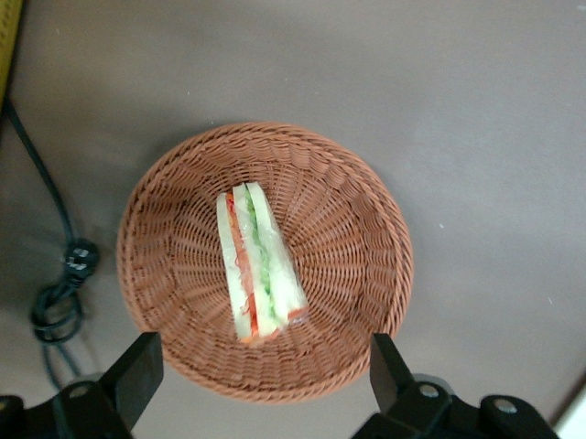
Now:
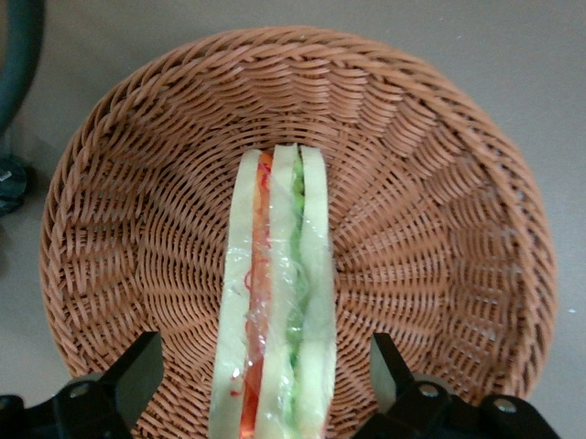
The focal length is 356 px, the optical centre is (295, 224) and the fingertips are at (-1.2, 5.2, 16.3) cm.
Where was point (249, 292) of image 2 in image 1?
[238, 267]
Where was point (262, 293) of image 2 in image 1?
[245, 265]
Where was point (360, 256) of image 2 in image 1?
[302, 233]
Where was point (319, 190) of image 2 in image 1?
[262, 205]
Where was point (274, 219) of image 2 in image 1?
[241, 228]
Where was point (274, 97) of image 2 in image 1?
[223, 161]
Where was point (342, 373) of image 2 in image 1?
[311, 301]
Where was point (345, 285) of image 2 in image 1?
[300, 253]
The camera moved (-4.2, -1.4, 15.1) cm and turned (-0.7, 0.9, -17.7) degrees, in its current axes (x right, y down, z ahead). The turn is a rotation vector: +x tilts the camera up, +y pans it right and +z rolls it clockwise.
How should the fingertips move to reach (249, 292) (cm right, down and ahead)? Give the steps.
In image 1: (238, 267)
Lens distortion: small
Corrected for the turn = (238, 267) rotated by (0.7, -0.9, 17.7) degrees = (223, 243)
Parallax in y = 243 - 292 = -49 px
Pixels from centre = 243 - 224 = 19 px
Depth = (focal length × move down - pixels from centre × move ahead) / parallax = (356 × (-1.4) - 19 × 15.1) / (-49) = (-498.4 - 286.9) / (-49) = -785.3 / (-49) = 16.0 cm
Right of the camera = (x - centre x) × depth / focal length = (249 - 295) × 16.0 / 356 = -2.1 cm
Down from the camera = (y - centre y) × depth / focal length = (292 - 224) × 16.0 / 356 = 3.1 cm
Offset = (right, down, depth) - fingertips = (-2.1, 3.1, 16.0) - (-1.2, 5.2, 16.3) = (-0.9, -2.1, -0.3) cm
If I closed now, would that point be between the fingertips? no
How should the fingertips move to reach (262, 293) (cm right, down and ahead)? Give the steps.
In image 1: (245, 265)
Lens distortion: small
Corrected for the turn = (245, 265) rotated by (0.7, -0.9, 17.7) degrees = (230, 243)
Parallax in y = 243 - 293 = -50 px
Pixels from centre = 243 - 224 = 19 px
Depth = (focal length × move down - pixels from centre × move ahead) / parallax = (356 × (-1.4) - 19 × 15.1) / (-50) = (-498.4 - 286.9) / (-50) = -785.3 / (-50) = 15.7 cm
Right of the camera = (x - centre x) × depth / focal length = (262 - 295) × 15.7 / 356 = -1.5 cm
Down from the camera = (y - centre y) × depth / focal length = (293 - 224) × 15.7 / 356 = 3.0 cm
Offset = (right, down, depth) - fingertips = (-1.5, 3.0, 15.7) - (-1.2, 5.2, 16.3) = (-0.3, -2.2, -0.6) cm
If I closed now, would that point be between the fingertips? no
